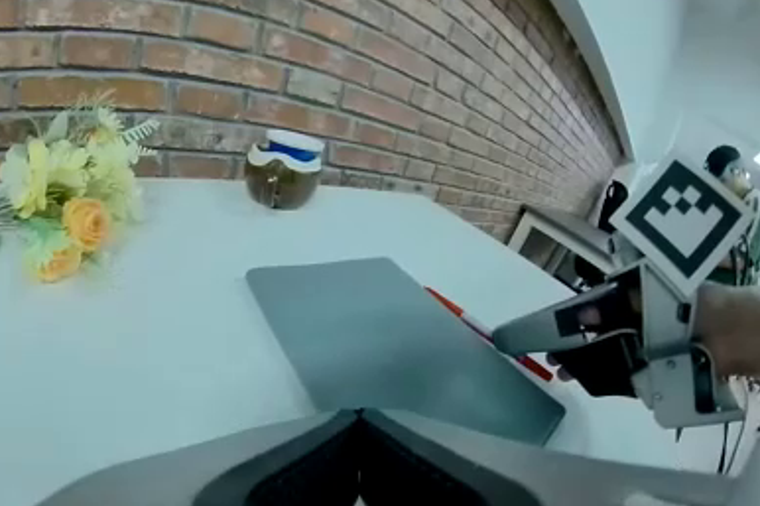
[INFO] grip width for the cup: 3.5 in
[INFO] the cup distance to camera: 13.1 in
